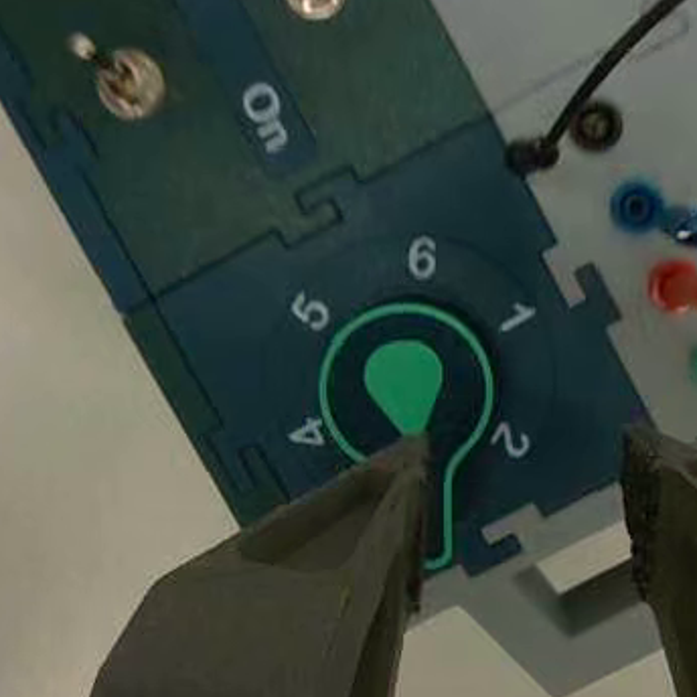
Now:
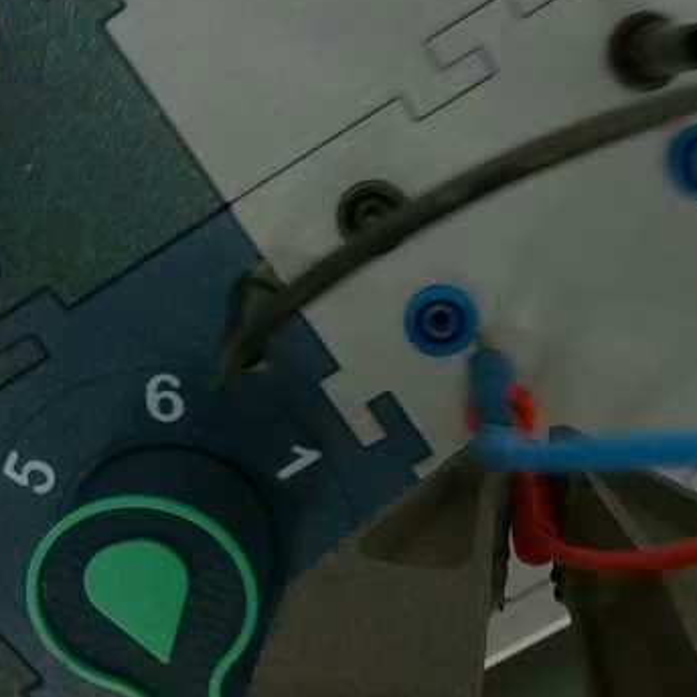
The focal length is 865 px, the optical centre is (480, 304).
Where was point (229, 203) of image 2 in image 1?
[492, 112]
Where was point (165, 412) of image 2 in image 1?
[421, 269]
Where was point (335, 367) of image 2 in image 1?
[554, 241]
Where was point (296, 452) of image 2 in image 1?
[516, 309]
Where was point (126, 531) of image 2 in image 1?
[402, 333]
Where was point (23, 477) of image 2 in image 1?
[305, 314]
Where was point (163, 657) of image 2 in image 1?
[413, 442]
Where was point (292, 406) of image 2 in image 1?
[518, 270]
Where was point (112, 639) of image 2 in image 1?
[376, 424]
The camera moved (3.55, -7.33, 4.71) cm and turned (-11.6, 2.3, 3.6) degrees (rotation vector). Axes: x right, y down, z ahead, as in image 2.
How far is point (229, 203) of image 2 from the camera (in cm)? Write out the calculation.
Same point in image 1: (492, 112)
Lens distortion: small
Without the rotation = (492, 112) rotated by (11.6, -2.3, -3.6) degrees = (438, -83)
Disparity in y = -83 - 203 = -286 px
Pixels from centre = -83 - 304 = -387 px
Depth = (focal length * move down - pixels from centre * move ahead) / disparity = (865 * (-7.33) - (-387) * 4.71) / (-286) = (-6340.45 - (-1822.77)) / (-286) = -4517.68 / (-286) = 15.8 cm
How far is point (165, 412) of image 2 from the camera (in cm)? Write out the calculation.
Same point in image 1: (421, 269)
Lens distortion: small
Without the rotation = (421, 269) rotated by (11.6, -2.3, -3.6) degrees = (376, 94)
Disparity in y = 94 - 412 = -318 px
Pixels from centre = 94 - 304 = -210 px
Depth = (focal length * move down - pixels from centre * move ahead) / disparity = (865 * (-7.33) - (-210) * 4.71) / (-318) = (-6340.45 - (-989.1)) / (-318) = -5351.35 / (-318) = 16.8 cm
